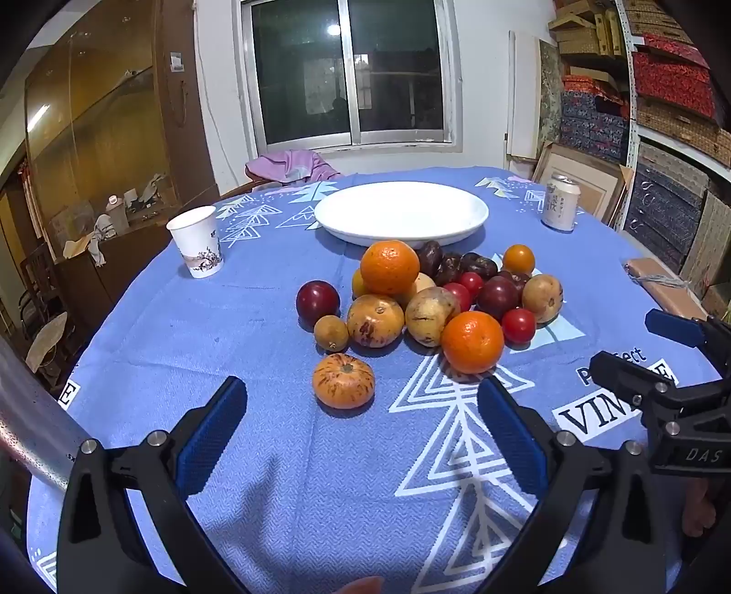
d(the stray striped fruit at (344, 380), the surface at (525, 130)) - 178.3 centimeters
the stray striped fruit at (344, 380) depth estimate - 16.8 centimeters
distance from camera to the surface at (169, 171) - 90.4 centimeters
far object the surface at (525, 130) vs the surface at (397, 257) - The surface at (525, 130)
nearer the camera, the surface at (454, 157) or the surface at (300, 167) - The surface at (300, 167)
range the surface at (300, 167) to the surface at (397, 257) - 108.4 centimeters
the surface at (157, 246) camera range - 93.6 centimeters
